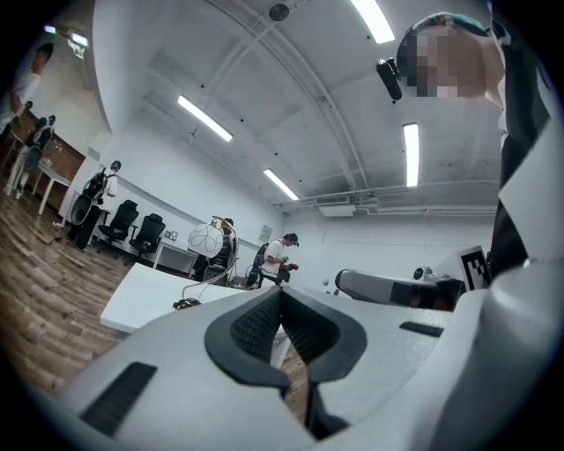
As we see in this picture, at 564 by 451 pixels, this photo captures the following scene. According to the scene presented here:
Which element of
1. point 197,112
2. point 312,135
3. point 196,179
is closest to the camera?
point 197,112

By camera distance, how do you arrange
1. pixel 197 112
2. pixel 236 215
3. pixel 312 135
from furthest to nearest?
pixel 236 215, pixel 312 135, pixel 197 112

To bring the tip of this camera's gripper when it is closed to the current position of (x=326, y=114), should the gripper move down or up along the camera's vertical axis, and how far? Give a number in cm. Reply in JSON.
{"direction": "up", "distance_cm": 184.6}

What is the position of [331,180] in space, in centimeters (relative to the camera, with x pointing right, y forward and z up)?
(131.1, 319.1, 113.4)

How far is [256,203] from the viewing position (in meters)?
4.16

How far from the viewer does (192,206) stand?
2.87 m

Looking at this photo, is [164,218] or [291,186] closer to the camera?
[164,218]

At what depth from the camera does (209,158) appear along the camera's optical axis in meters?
3.05

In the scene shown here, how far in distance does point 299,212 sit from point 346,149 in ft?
9.03

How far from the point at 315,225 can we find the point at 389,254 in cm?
222.0

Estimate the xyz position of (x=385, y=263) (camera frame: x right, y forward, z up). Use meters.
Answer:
(2.380, 2.501, -0.896)

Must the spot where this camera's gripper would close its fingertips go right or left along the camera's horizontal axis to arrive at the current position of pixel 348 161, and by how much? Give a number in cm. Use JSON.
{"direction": "right", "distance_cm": 144.3}

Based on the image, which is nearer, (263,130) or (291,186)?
(263,130)

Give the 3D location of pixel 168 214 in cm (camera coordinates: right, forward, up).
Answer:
(-255.8, 253.3, 22.8)

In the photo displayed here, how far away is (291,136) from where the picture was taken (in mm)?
2367

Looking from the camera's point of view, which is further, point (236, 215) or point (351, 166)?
point (236, 215)

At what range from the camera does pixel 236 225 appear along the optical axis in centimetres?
371.1

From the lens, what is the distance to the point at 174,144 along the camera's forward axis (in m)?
2.40

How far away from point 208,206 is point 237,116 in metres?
2.19

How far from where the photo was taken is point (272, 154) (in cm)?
287.1

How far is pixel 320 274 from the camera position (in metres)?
3.37

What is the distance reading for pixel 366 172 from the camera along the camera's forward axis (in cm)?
260.0

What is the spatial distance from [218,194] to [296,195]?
2.05 metres

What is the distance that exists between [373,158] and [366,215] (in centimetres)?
156.4

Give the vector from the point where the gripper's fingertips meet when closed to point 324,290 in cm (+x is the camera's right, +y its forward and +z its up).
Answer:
(112.3, 300.2, -163.3)

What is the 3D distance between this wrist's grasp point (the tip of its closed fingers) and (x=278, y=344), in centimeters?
76.5

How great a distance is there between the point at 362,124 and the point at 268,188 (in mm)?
2965
